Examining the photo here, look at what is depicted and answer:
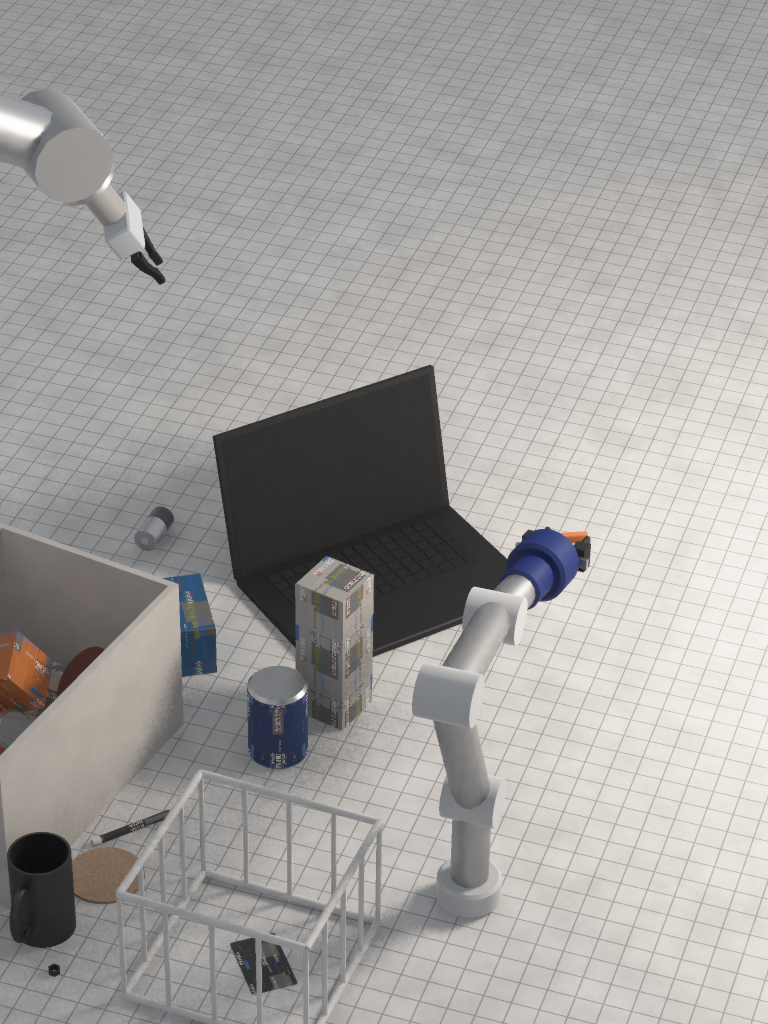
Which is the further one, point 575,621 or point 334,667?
point 575,621

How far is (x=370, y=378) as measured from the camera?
416.0 cm

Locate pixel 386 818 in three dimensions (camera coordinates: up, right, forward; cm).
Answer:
(-36.9, 0.3, 337.8)

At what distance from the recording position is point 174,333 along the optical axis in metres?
4.253

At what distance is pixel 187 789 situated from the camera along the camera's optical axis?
3.170 metres

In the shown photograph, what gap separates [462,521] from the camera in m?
3.851

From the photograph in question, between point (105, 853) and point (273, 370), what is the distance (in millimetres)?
1068

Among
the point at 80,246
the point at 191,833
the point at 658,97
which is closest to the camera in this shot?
the point at 191,833

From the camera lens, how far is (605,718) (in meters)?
3.535

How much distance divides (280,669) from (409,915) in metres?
0.366

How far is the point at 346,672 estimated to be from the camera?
11.357ft

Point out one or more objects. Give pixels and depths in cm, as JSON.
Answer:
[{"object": "laptop", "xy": [354, 508], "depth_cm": 380.3}, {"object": "pen", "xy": [129, 828], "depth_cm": 334.5}]

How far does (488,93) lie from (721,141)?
42.4cm

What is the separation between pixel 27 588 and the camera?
11.515ft

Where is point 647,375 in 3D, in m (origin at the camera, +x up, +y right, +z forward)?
(0.203, 0.392, 4.177)

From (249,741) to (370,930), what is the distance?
34.4 cm

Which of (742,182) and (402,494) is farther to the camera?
(742,182)

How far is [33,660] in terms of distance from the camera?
331.8cm
